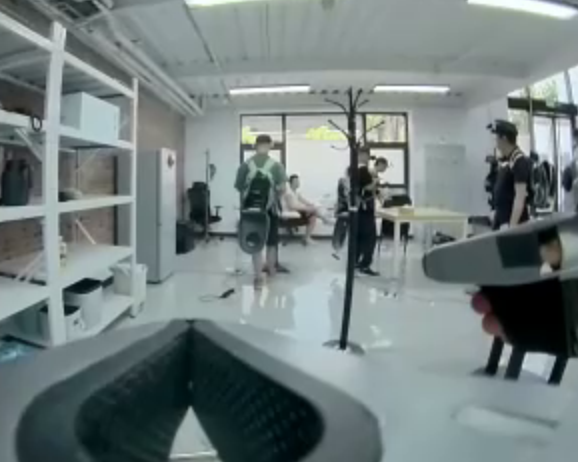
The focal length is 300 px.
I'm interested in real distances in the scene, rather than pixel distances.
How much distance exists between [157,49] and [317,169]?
11.823ft

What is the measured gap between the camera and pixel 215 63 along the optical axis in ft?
11.901

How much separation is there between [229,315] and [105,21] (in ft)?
9.063

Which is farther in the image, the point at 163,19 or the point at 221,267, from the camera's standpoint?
the point at 221,267

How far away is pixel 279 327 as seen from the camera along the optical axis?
2440 mm

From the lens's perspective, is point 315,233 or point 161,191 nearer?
point 161,191

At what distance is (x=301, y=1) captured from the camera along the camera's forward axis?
2458 millimetres

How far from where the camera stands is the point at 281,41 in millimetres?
3290

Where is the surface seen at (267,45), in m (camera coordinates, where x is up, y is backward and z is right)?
(2.309, -3.387, -0.167)

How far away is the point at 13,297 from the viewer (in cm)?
98.8

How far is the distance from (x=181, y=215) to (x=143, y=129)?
7.334 ft

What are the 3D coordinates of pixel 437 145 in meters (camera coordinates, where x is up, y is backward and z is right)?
(1.566, -5.821, 2.937)

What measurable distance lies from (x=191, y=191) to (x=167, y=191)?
252.5 centimetres

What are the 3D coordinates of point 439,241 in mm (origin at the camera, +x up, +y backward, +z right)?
(-228, -5715, 2770)

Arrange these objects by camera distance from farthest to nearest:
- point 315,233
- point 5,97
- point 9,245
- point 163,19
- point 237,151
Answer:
point 315,233 → point 237,151 → point 163,19 → point 9,245 → point 5,97

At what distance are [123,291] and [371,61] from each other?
409.4 cm

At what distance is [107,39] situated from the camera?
2020 millimetres

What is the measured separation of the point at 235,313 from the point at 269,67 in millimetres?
3163

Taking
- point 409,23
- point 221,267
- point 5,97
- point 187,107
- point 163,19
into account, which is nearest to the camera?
point 5,97

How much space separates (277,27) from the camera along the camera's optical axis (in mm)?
2936

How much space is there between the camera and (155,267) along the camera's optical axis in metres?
3.032

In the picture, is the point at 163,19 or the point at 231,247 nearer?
the point at 163,19

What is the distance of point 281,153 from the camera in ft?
18.626
